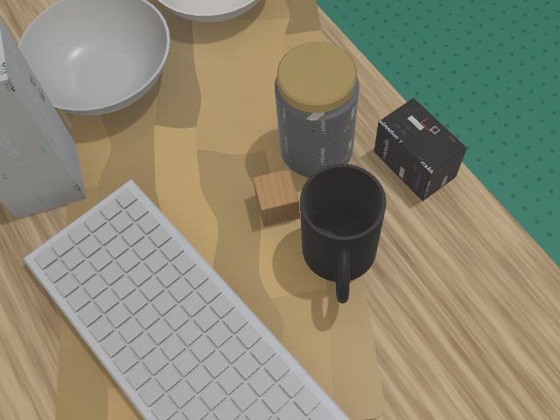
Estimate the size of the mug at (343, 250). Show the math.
True size ≈ 11.9 cm
Edges: (343, 164), (343, 303)
Size in the image = 303 - 164 = 139 px
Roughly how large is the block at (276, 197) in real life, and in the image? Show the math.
True size ≈ 4.8 cm
Edges: (271, 174), (283, 221)
Size in the image = √((283 - 271)² + (221 - 174)²) = 49 px
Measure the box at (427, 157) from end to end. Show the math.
True size ≈ 9.2 cm
Edges: (386, 116), (450, 180)
Size in the image = √((450 - 386)² + (180 - 116)²) = 91 px
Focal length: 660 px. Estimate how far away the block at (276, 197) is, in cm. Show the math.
Depth = focal length · true size / size in the image = 660 · 4.8 / 49 = 64.7 cm
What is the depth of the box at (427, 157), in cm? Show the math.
Depth = focal length · true size / size in the image = 660 · 9.2 / 91 = 66.7 cm
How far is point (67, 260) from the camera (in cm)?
62.4
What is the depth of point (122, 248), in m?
0.627
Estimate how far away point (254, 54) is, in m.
0.749
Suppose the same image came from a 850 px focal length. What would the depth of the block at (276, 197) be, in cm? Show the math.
Depth = focal length · true size / size in the image = 850 · 4.8 / 49 = 83.3 cm
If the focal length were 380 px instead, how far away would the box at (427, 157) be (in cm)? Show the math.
Depth = focal length · true size / size in the image = 380 · 9.2 / 91 = 38.4 cm
